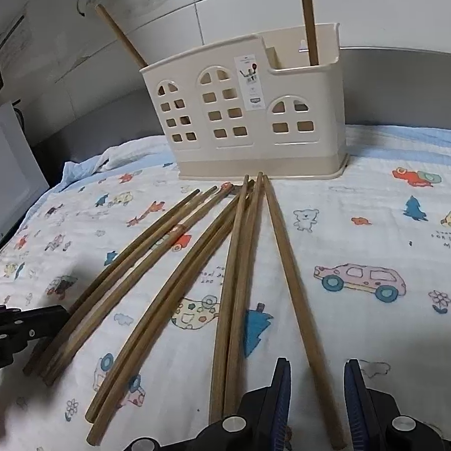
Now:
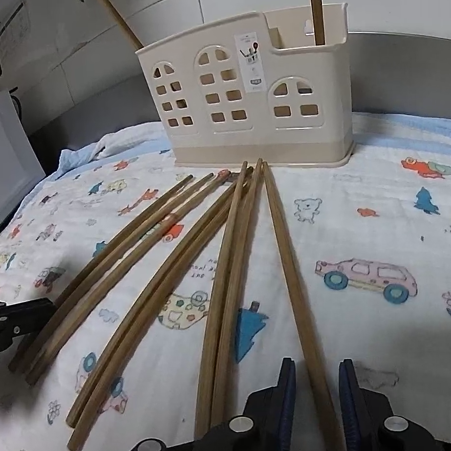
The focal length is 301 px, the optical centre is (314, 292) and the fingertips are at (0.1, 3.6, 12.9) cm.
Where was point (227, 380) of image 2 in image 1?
[237, 374]
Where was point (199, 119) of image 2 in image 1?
[202, 135]
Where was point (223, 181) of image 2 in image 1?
[226, 194]
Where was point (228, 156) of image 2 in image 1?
[230, 170]
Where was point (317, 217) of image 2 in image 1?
[315, 227]
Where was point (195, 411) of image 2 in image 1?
[209, 403]
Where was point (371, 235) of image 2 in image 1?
[364, 242]
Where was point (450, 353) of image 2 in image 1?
[436, 345]
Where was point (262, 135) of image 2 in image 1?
[262, 150]
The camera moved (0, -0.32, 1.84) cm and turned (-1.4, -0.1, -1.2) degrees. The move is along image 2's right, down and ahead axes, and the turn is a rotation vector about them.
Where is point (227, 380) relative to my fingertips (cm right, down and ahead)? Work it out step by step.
Same point in image 1: (237, 374)
Lens distortion: too large to triangulate
Estimated depth ≈ 12.8 cm
Right of the camera ≈ -3.9 cm
Down from the camera ≈ 4.0 cm
From the fingertips = (right, down, depth) - fingertips = (-3.9, 4.0, 12.8) - (0.1, 3.6, 12.9) = (-4.0, 0.4, -0.1) cm
Between the fingers? maybe
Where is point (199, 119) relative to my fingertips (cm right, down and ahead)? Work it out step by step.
Same point in image 1: (202, 135)
Lens distortion: too large to triangulate
Estimated depth ≈ 23.0 cm
Right of the camera ≈ -10.6 cm
Down from the camera ≈ -16.0 cm
From the fingertips = (right, down, depth) - fingertips = (-10.6, -16.0, 23.0) - (0.1, 3.6, 12.9) = (-10.7, -19.6, 10.1) cm
Between the fingers? no
